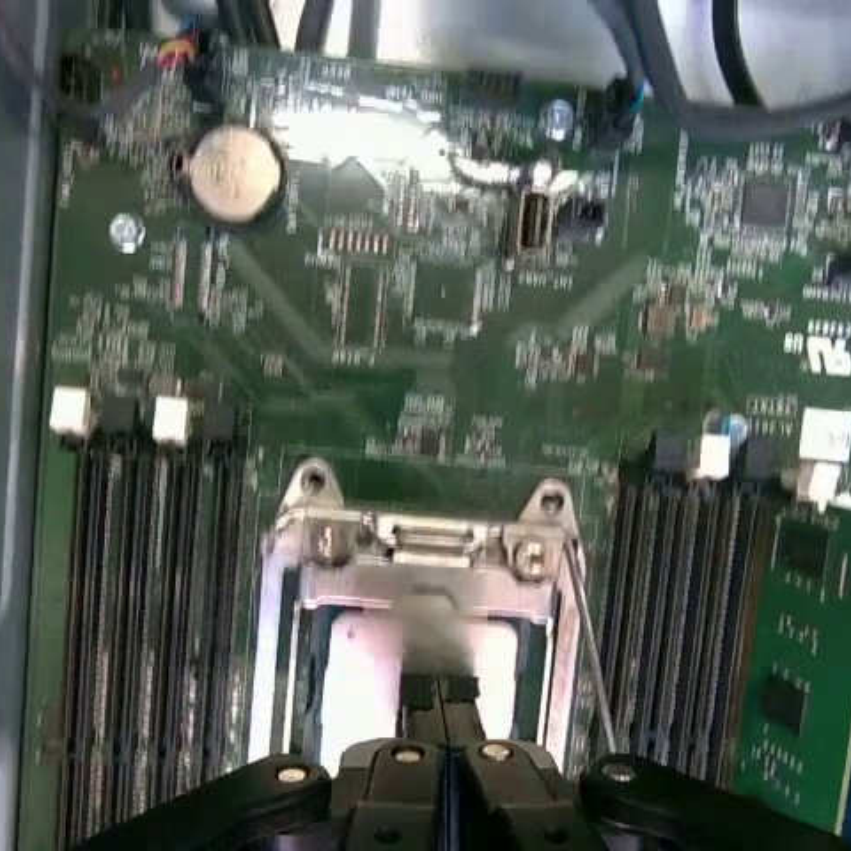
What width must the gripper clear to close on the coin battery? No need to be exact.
It's about 21 millimeters across.

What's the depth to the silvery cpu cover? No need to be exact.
159 millimeters, roughly.

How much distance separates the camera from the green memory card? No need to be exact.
150 millimeters from the camera.

